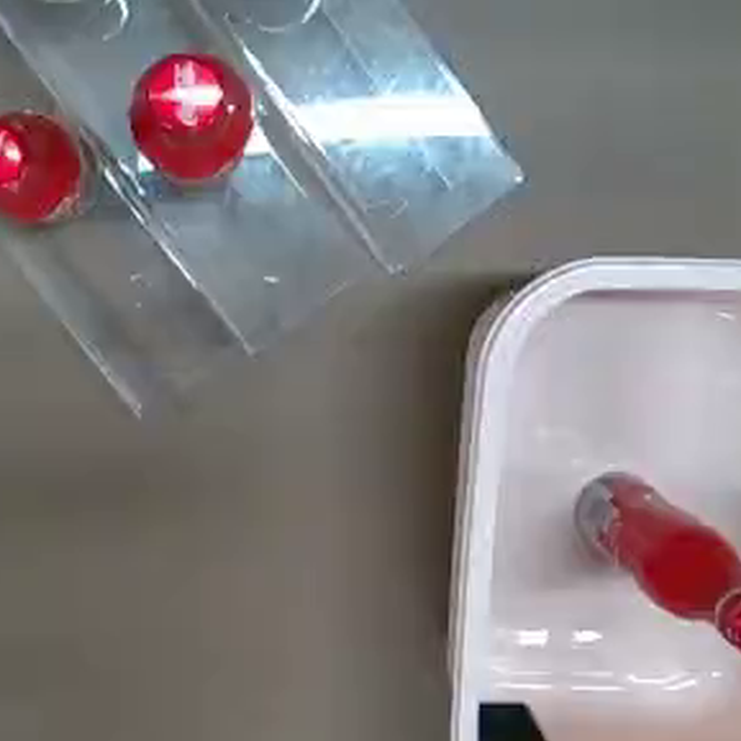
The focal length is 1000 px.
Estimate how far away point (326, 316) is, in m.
0.61
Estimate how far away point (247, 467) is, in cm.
62.5
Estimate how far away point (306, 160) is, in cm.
50.3
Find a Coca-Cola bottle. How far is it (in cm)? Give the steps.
Location: (678, 562)
Edges: (658, 607), (711, 528)
Size in pixels = sqrt((711 - 658)^2 + (607 - 528)^2) = 95 px
Actual size ≈ 5.2 cm
Distance from the camera = focal length * actual size / size in pixels = 1000 * 5.2 / 95 = 54.7 cm
